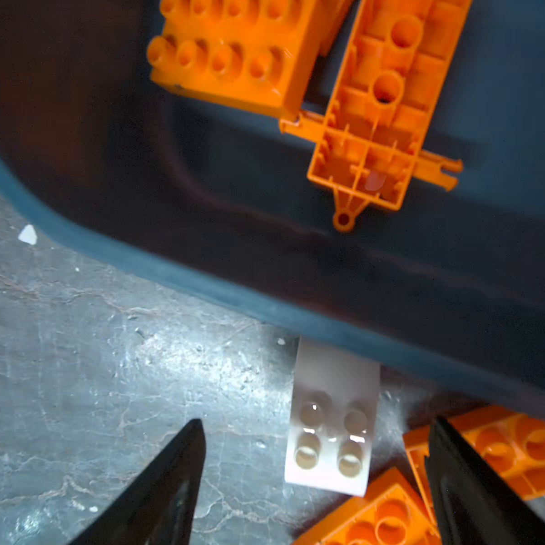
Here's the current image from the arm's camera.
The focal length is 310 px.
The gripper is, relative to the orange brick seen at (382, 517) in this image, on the left.
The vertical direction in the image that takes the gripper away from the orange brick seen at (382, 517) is up.
